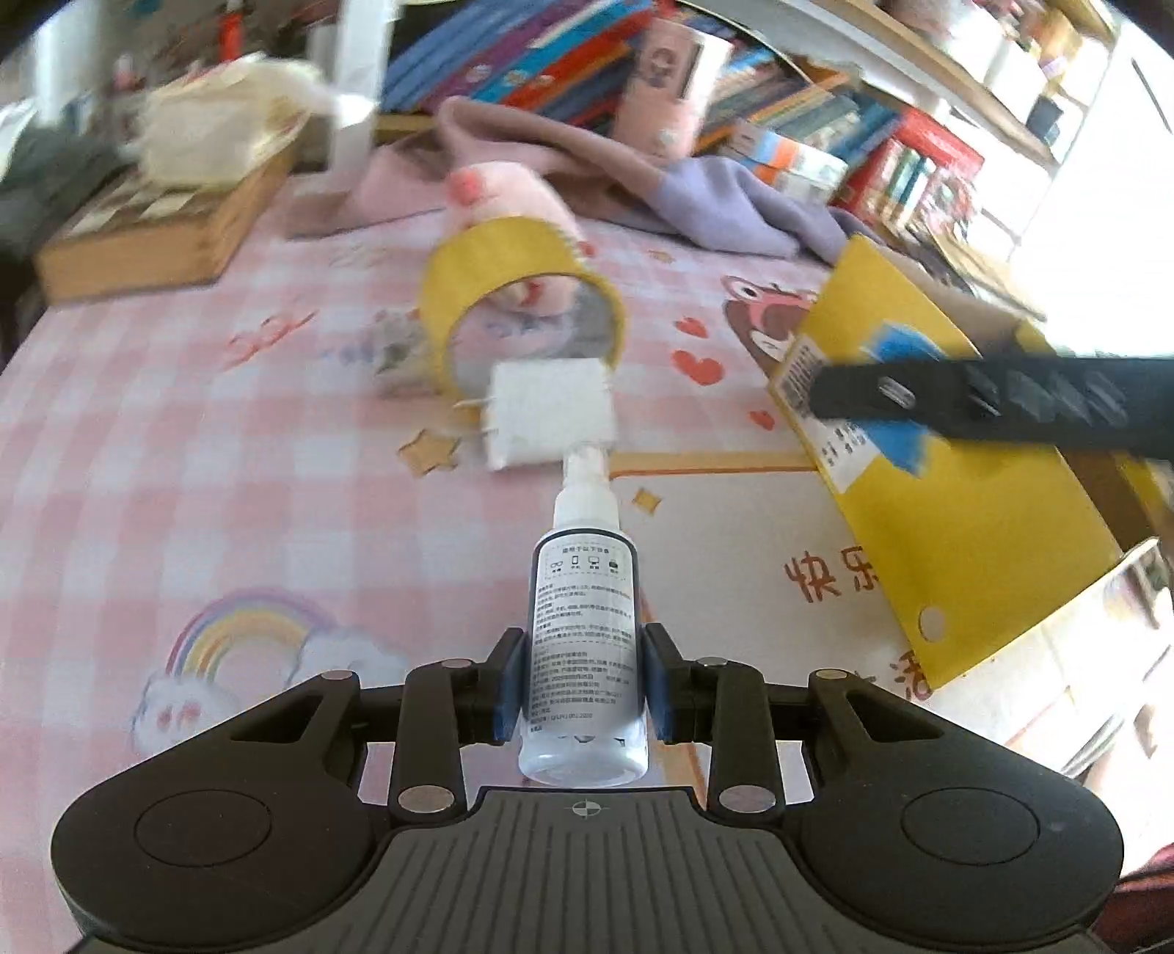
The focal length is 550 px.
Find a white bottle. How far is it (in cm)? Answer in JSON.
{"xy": [585, 737], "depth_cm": 11.1}
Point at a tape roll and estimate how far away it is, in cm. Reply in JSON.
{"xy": [499, 253], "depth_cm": 19.1}
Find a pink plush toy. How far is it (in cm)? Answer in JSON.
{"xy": [486, 190], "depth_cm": 26.3}
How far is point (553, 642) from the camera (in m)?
0.13
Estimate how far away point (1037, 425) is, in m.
0.13
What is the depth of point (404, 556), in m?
0.20
